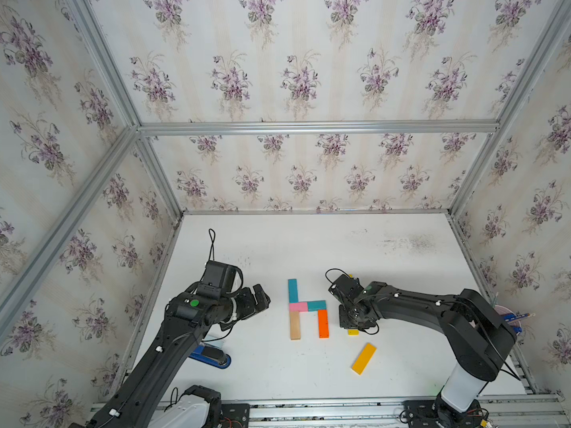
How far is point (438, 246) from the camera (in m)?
1.126
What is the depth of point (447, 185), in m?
1.189
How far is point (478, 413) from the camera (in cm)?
75.2
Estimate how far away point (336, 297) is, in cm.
75.8
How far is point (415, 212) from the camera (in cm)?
127.1
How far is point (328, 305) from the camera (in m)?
0.954
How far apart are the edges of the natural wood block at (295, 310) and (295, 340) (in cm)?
9.1
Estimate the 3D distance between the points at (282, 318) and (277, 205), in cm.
50.9
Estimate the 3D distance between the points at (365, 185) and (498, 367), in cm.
84.1
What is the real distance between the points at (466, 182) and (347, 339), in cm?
78.2
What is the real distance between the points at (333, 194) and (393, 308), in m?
0.697
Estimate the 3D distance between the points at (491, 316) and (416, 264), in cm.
59.9
